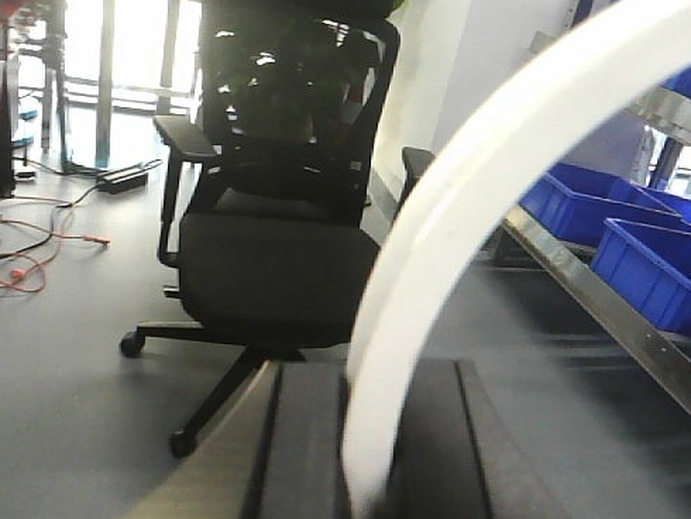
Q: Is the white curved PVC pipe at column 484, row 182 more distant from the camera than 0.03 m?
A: Yes.
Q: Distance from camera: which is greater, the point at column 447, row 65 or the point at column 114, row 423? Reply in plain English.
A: Between the point at column 114, row 423 and the point at column 447, row 65, the one that lies farther from the camera is the point at column 447, row 65.
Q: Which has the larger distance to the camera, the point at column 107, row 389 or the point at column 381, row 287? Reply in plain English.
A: Of the point at column 107, row 389 and the point at column 381, row 287, the more remote from the camera is the point at column 107, row 389.
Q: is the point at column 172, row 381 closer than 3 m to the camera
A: Yes.
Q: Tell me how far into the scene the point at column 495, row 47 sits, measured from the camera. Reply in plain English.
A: The point at column 495, row 47 lies at roughly 2.23 m from the camera.
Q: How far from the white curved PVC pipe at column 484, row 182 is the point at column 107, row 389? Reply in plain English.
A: The distance of the point at column 107, row 389 from the white curved PVC pipe at column 484, row 182 is about 1.71 m.
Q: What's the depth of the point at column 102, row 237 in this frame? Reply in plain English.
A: By my estimate, the point at column 102, row 237 is 2.22 m from the camera.
